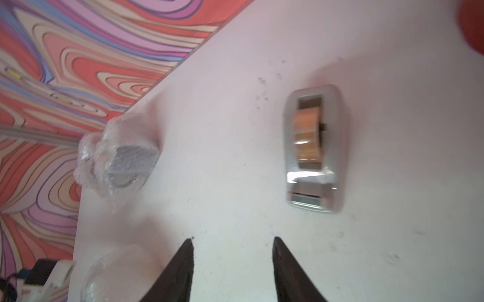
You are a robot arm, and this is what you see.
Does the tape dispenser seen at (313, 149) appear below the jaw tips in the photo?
no
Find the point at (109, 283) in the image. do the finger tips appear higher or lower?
higher
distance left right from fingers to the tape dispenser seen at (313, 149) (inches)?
2.8 inches to the right
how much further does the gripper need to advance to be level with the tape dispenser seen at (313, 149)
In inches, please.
3.1 inches
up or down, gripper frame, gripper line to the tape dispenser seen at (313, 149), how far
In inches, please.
0.8 inches up
